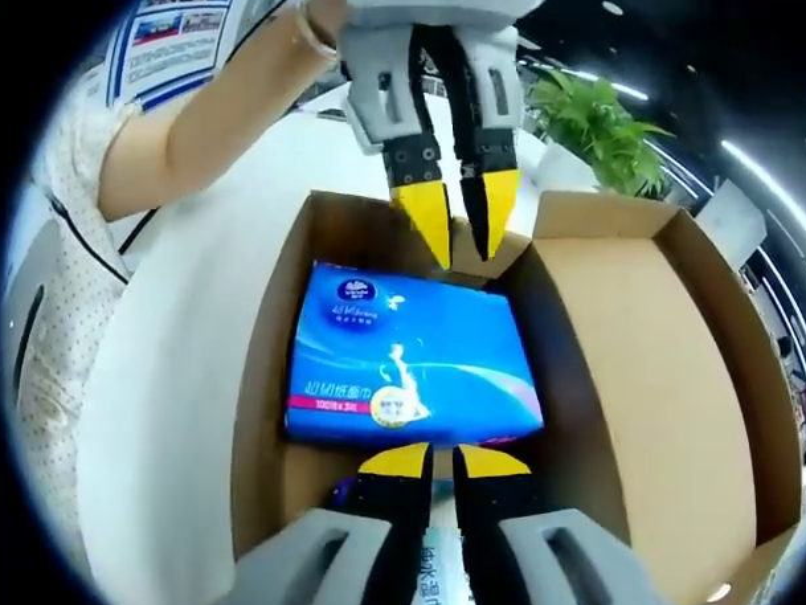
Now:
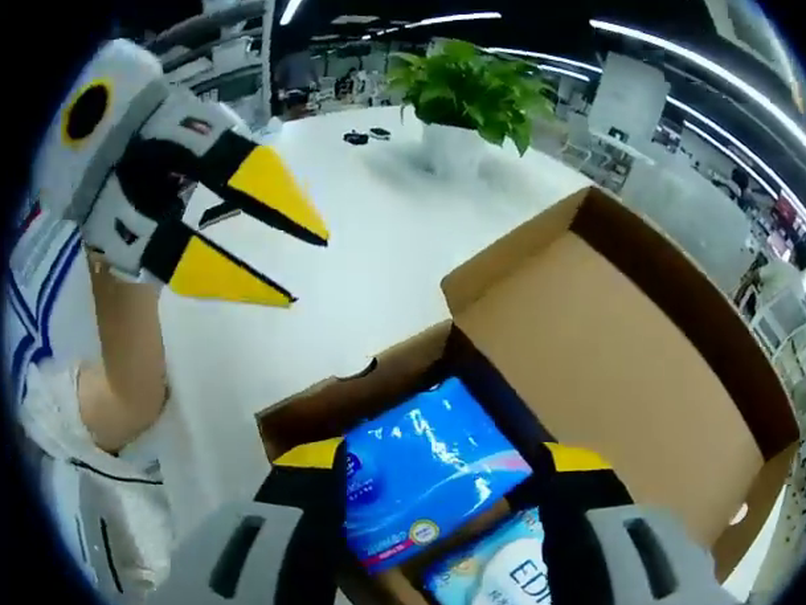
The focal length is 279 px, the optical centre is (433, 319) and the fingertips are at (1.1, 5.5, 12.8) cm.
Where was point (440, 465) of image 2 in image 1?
[456, 349]
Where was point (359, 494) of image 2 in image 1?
[350, 320]
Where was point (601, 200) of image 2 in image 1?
[688, 225]
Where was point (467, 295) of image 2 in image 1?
[553, 229]
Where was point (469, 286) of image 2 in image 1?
[559, 220]
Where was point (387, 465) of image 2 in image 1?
[401, 312]
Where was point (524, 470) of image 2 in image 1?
[536, 418]
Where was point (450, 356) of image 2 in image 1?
[508, 278]
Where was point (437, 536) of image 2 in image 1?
[405, 425]
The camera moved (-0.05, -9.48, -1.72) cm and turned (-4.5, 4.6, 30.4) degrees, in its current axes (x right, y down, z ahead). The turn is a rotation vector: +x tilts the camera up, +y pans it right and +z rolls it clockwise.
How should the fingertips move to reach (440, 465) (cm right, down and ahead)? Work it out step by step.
Same point in image 1: (456, 349)
Lens distortion: too large to triangulate
Depth ~ 16.1 cm
Right of the camera ~ 0.5 cm
Down from the camera ~ 9.4 cm
Offset = (right, down, depth) - fingertips = (0.5, 9.4, 16.1) - (1.1, 5.5, 12.8) = (-0.6, 3.9, 3.3) cm
Between the fingers? no
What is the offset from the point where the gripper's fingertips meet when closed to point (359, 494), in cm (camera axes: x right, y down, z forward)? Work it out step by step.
Same point in image 1: (350, 320)
Lens distortion: too large to triangulate
Depth ~ 14.4 cm
Right of the camera ~ -4.6 cm
Down from the camera ~ 10.9 cm
Offset = (right, down, depth) - fingertips = (-4.6, 10.9, 14.4) - (1.1, 5.5, 12.8) = (-5.7, 5.4, 1.6) cm
Between the fingers? no
